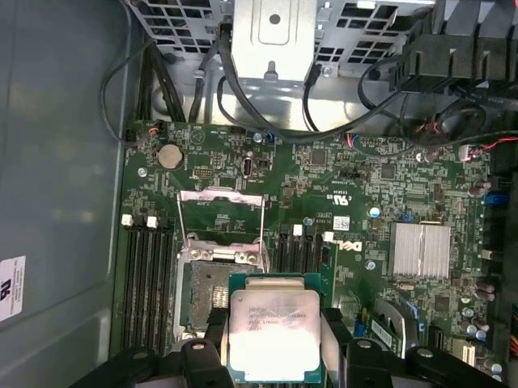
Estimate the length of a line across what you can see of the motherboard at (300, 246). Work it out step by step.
True span ≈ 30.1 cm
Opposite edges: (118, 237), (482, 255)
Apparent span = √((482 - 118)² + (255 - 237)²) = 364 px
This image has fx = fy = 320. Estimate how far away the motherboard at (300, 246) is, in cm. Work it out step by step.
Depth = focal length × true span / apparent span = 320 × 30.1 / 364 = 26.5 cm
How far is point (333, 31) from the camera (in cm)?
22.7
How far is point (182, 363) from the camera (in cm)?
9.9
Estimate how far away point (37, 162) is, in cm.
16.7
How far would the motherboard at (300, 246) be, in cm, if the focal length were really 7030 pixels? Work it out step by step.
Depth = focal length × true span / apparent span = 7030 × 30.1 / 364 = 581.3 cm
